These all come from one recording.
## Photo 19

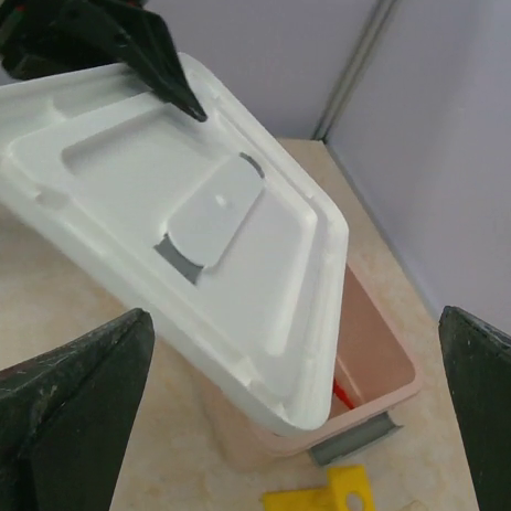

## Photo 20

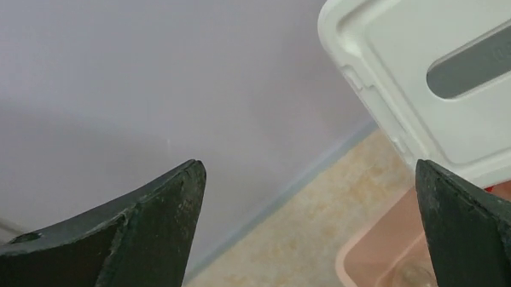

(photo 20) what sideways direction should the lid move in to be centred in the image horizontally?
left
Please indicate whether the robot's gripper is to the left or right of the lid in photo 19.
right
